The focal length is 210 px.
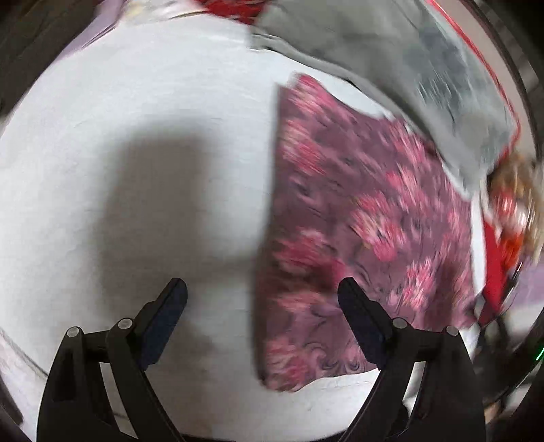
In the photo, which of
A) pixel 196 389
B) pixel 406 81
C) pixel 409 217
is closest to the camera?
pixel 196 389

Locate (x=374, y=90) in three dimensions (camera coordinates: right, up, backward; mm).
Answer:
(184, 222, -265)

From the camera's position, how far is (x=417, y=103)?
0.802ft

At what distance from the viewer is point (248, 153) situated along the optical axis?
6.71 inches

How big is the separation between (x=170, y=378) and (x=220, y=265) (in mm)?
94

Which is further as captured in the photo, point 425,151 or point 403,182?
point 425,151

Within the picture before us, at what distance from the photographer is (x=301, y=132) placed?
0.172 m

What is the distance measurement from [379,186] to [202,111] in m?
0.179

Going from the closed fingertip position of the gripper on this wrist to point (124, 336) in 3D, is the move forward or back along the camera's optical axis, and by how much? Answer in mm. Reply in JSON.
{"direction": "back", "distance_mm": 73}

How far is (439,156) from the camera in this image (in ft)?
0.830

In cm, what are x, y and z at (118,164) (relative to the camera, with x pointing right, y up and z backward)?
(-11.9, 4.7, -13.5)

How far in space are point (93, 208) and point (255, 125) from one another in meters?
0.158

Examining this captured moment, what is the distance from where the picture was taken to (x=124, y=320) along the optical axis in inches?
2.62

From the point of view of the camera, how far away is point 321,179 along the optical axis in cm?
15.6

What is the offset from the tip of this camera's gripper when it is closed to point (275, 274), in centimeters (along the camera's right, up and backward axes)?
(0.7, 0.0, -0.6)

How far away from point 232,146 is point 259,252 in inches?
3.60

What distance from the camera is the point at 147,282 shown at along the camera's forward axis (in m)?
0.122

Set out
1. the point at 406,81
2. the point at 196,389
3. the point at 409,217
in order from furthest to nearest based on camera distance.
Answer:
the point at 406,81
the point at 409,217
the point at 196,389

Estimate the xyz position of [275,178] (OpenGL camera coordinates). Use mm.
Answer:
(9, 36, -168)

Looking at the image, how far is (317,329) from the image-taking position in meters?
0.124

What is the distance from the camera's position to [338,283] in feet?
0.429

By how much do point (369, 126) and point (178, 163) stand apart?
0.208 meters

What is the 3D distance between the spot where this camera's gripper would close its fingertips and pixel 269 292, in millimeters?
12

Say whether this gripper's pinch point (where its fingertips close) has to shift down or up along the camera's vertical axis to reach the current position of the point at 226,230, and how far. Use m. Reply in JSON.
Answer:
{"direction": "up", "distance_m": 0.029}

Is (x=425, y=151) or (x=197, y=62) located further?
(x=425, y=151)

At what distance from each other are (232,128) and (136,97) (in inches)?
4.39
